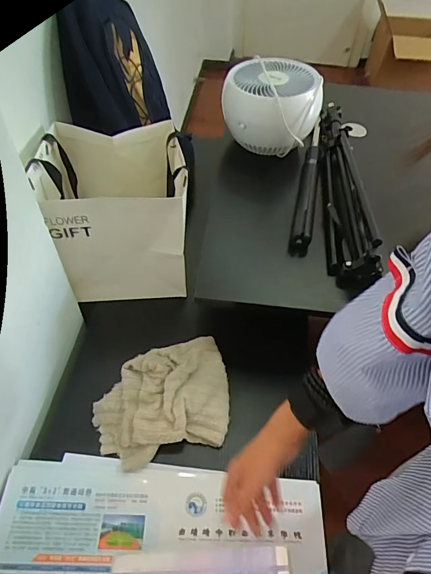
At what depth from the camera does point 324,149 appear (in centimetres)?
82.1

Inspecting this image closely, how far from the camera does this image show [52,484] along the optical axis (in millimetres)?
526

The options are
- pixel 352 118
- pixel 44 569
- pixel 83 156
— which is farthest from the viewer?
pixel 352 118

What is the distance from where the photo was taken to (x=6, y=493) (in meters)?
0.514

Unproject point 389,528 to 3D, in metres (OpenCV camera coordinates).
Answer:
(0.177, 0.245, 0.401)

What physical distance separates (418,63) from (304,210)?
2202 millimetres

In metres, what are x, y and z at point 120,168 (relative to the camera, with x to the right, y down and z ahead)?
(-0.177, -0.223, 0.741)

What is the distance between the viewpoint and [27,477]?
0.528 m

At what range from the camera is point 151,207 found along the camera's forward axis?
1.931 ft

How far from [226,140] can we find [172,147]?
1.482ft

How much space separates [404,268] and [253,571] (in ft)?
1.051

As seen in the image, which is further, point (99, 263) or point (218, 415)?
point (99, 263)

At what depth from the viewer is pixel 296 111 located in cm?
73.1

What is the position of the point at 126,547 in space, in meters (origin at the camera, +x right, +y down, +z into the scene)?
(-0.110, 0.322, 0.488)

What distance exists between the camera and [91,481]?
1.743 feet

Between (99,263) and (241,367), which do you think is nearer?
(99,263)

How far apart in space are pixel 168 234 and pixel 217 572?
0.446m

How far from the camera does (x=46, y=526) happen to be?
1.627ft

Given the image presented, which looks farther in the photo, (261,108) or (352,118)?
(352,118)

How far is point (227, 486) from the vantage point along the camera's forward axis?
17.24 inches

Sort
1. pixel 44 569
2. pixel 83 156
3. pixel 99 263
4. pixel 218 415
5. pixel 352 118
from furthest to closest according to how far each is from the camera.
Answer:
1. pixel 352 118
2. pixel 83 156
3. pixel 99 263
4. pixel 218 415
5. pixel 44 569

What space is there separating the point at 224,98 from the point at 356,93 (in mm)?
363

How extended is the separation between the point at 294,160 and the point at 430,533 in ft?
2.320
